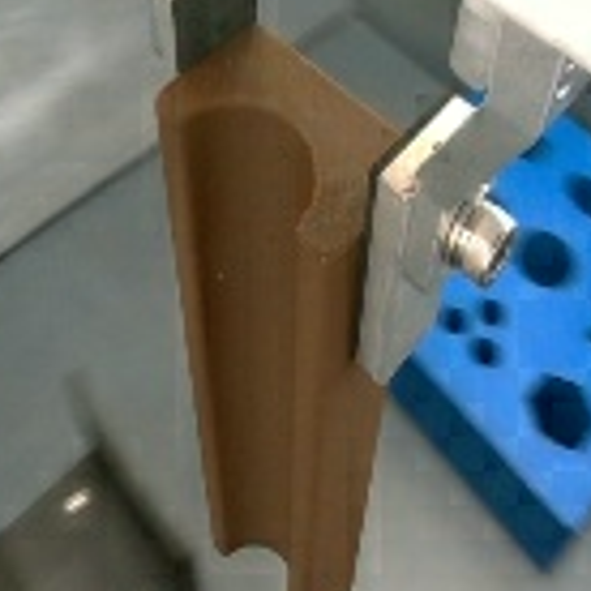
### The spot at (314, 580): less than 0.1 m from camera? Format: JSON
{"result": false}

### At what distance from the camera does the spot at (306, 537) appear, in m? Format: JSON
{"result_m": 0.166}

### So is the spot at (109, 83) further from the camera than 0.3 m, would you say? Format: JSON
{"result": true}

### Estimate how far from the lens the spot at (280, 207) is. Report lengths in m. Format: JSON
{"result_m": 0.147}

